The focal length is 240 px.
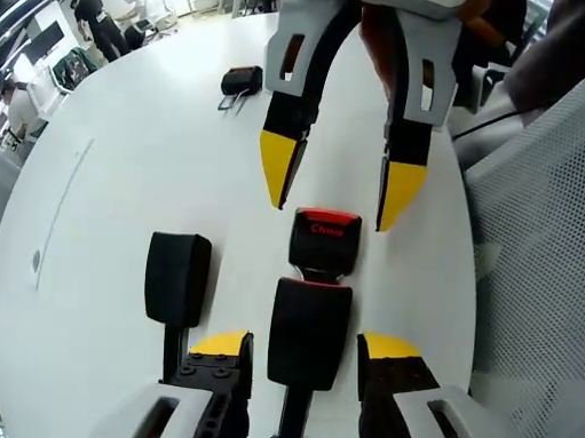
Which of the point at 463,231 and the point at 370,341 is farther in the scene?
the point at 463,231

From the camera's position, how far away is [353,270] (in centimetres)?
16.3

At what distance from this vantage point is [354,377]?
0.15 metres

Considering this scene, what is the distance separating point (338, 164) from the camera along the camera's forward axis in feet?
0.72

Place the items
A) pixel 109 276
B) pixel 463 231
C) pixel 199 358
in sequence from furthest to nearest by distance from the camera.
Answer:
pixel 109 276 → pixel 463 231 → pixel 199 358

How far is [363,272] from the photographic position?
0.586ft

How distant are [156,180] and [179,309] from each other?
157mm

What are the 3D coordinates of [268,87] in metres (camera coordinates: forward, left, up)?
(0.116, 0.013, 0.070)

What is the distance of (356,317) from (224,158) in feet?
0.64

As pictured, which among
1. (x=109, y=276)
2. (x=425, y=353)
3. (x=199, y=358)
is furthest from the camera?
(x=109, y=276)

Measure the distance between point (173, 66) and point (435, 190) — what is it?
1.624 ft

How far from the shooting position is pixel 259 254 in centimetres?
19.5

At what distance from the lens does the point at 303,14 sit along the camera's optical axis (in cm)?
9.1

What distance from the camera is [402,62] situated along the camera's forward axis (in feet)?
0.31

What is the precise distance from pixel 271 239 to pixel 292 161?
3.34 inches

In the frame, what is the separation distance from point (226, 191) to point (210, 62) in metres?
0.29

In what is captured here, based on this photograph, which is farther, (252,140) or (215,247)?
(252,140)

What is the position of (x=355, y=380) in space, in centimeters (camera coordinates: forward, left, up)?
(14.6, -4.5, -11.9)

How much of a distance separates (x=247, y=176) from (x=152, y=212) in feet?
0.36

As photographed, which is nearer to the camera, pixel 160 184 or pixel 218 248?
pixel 218 248

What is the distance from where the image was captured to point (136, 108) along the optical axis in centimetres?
32.6

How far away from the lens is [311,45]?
99 mm

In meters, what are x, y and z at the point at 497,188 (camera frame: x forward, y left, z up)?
(0.171, -0.197, 0.029)
